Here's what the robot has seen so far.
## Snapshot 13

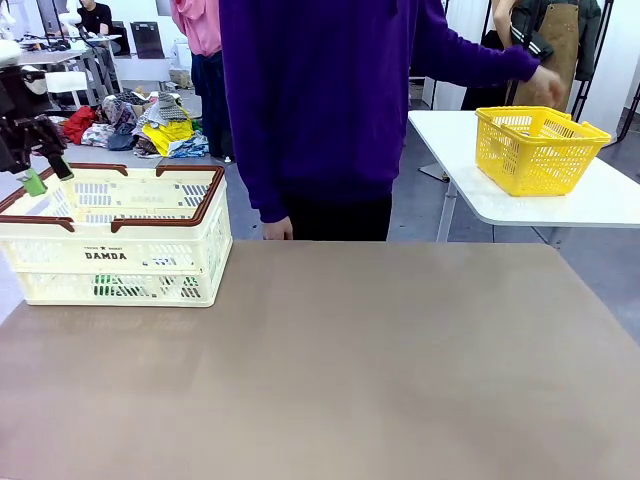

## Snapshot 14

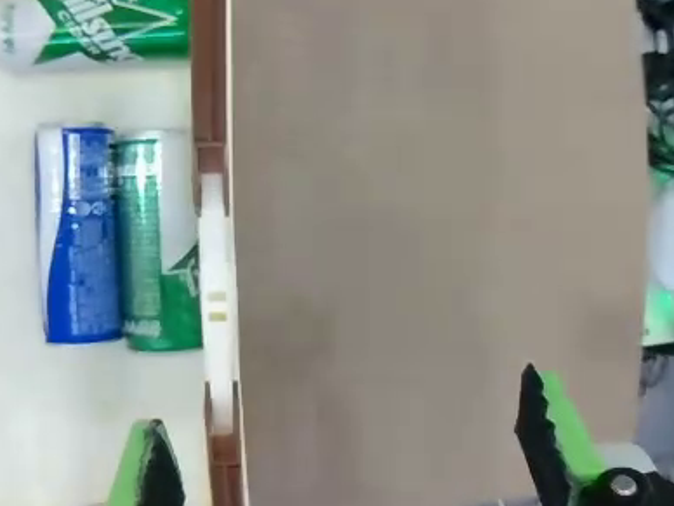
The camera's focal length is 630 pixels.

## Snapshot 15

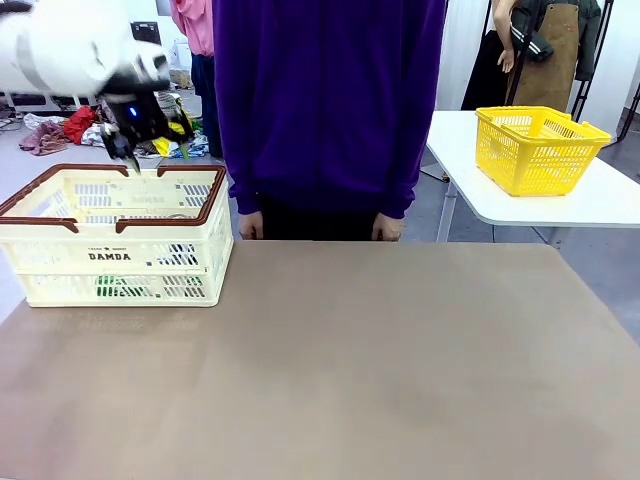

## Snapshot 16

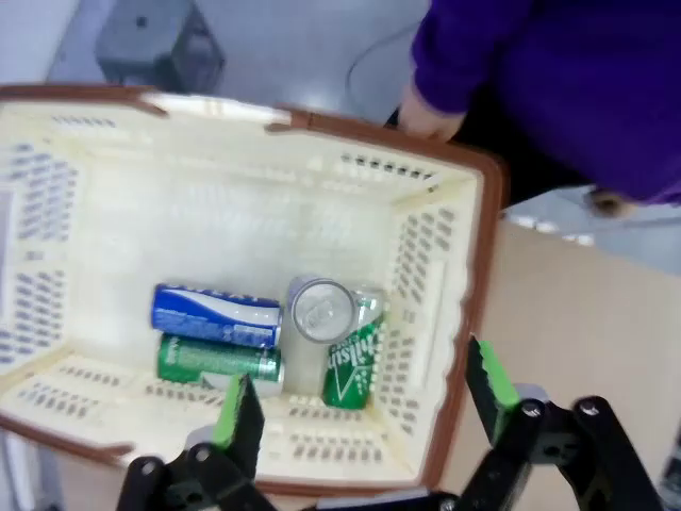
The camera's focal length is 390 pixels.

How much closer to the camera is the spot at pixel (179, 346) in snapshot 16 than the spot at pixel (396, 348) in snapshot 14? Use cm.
8.5 cm
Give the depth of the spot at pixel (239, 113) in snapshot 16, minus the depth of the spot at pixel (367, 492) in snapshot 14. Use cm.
-23.8 cm
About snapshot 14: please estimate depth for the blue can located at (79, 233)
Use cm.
34.5 cm
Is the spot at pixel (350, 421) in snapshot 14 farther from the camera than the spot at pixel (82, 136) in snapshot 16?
yes
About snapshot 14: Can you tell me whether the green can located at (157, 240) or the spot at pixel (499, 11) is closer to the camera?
the green can located at (157, 240)
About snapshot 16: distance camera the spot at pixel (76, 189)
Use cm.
35.5 cm
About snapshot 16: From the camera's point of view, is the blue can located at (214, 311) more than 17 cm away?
yes
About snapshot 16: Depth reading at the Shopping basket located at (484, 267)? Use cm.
24.0 cm
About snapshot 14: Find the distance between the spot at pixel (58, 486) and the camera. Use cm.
40.3 cm
